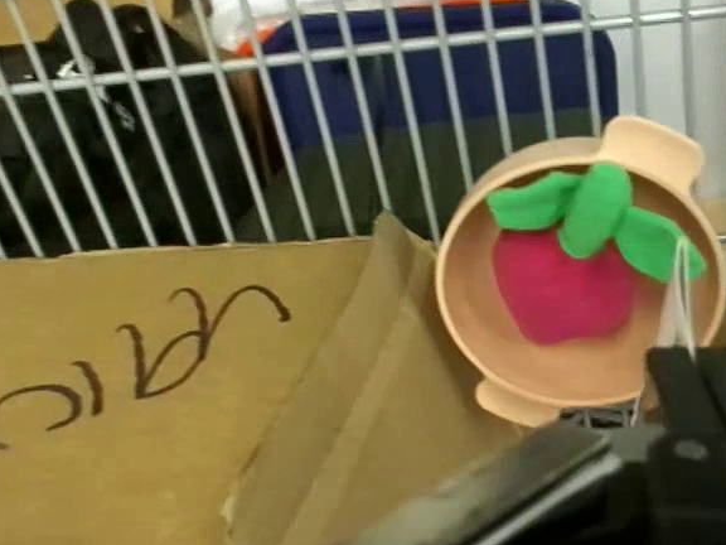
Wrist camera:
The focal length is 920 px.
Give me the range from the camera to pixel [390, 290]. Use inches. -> About 15.5 in.
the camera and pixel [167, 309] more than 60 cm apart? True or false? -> False.
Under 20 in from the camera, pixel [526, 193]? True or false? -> True.
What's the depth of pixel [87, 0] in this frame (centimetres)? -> It's about 82.3 cm away.
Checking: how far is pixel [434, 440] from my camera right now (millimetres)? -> Depth: 386 mm.
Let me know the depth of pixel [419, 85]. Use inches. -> About 31.4 in.
